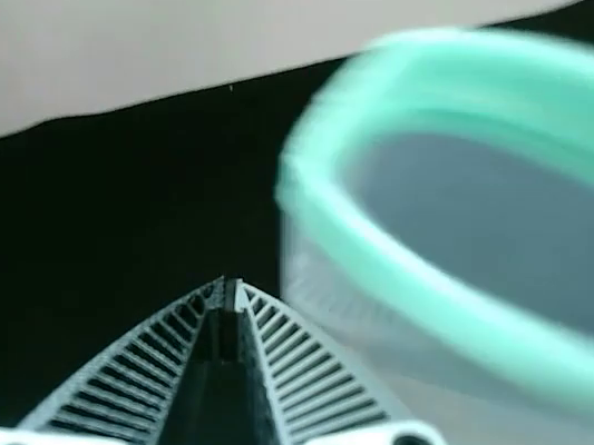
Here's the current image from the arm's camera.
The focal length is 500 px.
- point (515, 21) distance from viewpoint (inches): 15.6
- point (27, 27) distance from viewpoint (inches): 12.5
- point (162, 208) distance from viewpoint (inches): 13.4
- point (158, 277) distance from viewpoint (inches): 12.3
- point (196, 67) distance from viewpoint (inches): 14.7
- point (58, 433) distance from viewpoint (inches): 3.1
